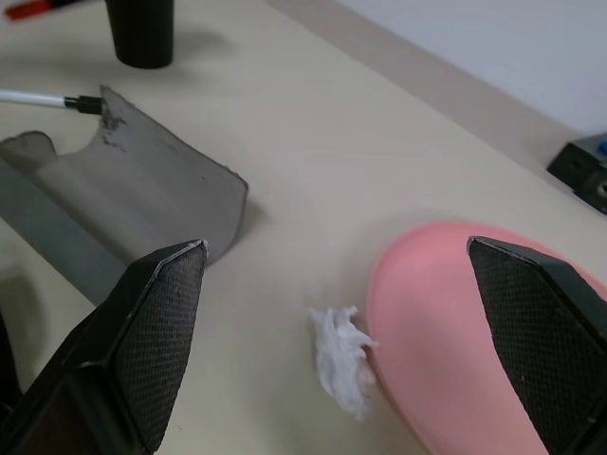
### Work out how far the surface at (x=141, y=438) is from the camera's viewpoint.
6.3 centimeters

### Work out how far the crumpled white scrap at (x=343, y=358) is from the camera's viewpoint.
20.6 centimeters

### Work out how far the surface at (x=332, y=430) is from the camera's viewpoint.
18.8 centimeters

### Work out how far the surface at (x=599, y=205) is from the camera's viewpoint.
38.5 centimeters

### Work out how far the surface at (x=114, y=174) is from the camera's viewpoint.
26.9 centimeters

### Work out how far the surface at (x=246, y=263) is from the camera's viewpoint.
25.0 centimeters

